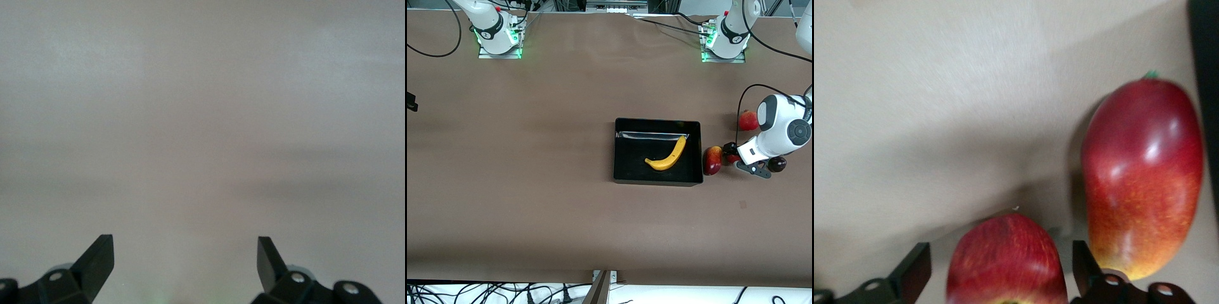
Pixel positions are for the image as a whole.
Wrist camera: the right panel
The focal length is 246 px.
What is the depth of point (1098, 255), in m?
0.147
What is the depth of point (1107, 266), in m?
0.145
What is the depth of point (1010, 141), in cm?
16.4
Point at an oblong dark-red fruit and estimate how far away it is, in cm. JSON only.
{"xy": [1143, 178], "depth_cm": 12.0}
